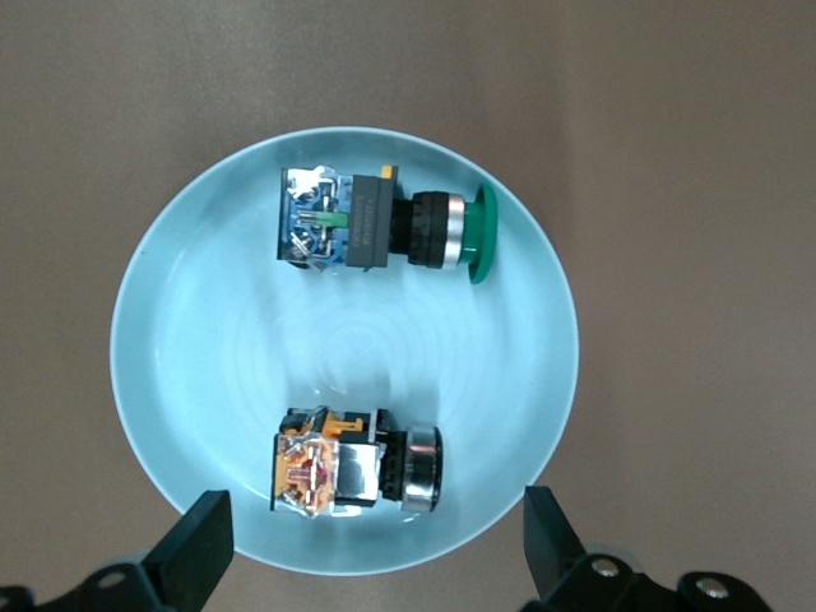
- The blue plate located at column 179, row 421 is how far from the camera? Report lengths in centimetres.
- Somewhere near 20.9 centimetres.
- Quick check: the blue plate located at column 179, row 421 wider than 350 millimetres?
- no
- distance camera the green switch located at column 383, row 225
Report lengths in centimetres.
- 17.6 centimetres from the camera.
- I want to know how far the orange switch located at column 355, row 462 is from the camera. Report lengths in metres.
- Approximately 0.193 metres.
